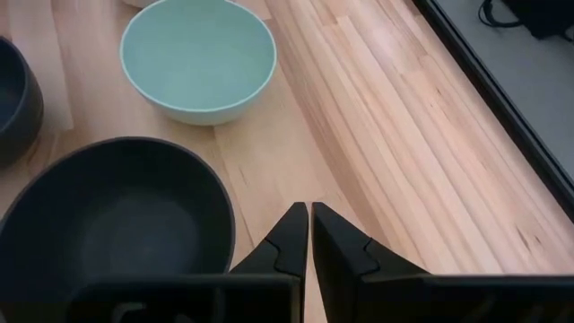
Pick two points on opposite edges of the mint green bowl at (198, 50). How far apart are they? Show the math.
Physical span ≈ 14.6 cm
Edge pixels: (122, 62), (275, 62)
Span in the image = 275 - 122 = 153 px
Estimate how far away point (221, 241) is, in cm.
22.9
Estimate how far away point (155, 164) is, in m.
0.24
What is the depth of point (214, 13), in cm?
32.7
